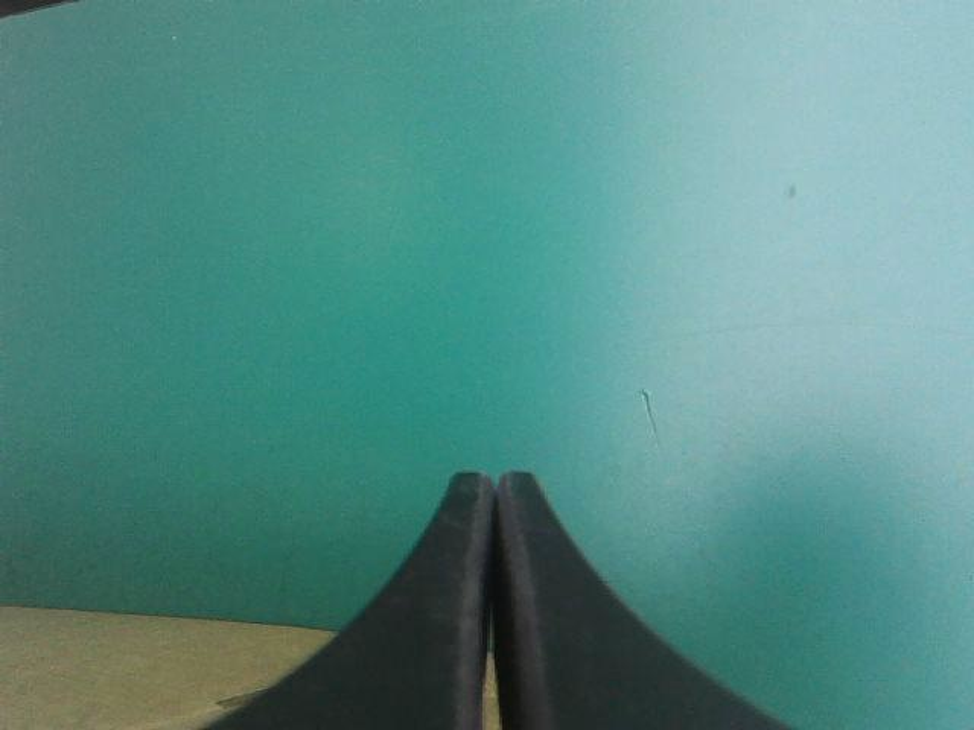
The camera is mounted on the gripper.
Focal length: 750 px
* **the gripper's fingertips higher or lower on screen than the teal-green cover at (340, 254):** lower
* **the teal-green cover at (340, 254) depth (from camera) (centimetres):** 34
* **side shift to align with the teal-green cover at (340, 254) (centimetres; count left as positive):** 7
